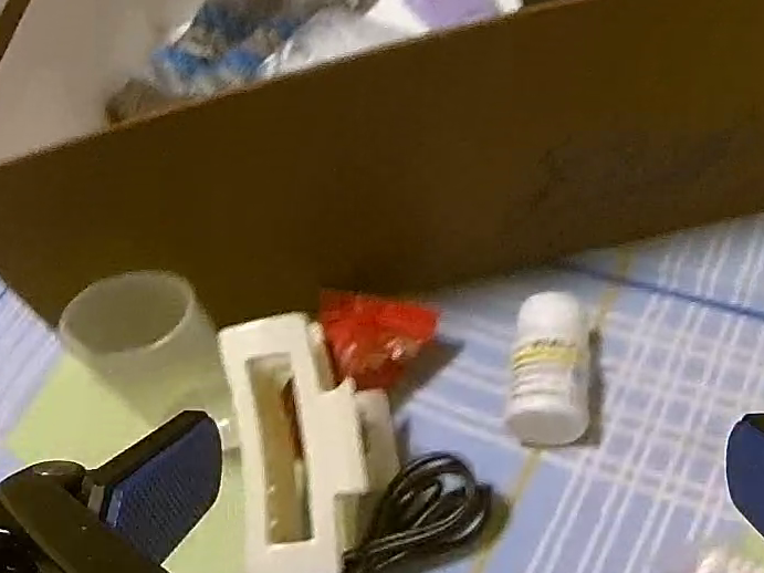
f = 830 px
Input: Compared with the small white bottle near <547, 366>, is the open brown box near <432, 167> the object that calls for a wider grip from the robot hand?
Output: Yes
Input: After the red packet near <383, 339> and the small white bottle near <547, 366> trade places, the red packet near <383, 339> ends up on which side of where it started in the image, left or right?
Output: Right
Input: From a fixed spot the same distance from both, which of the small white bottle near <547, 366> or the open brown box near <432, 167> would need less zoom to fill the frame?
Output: The open brown box
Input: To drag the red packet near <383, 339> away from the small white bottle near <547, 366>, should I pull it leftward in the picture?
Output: Yes
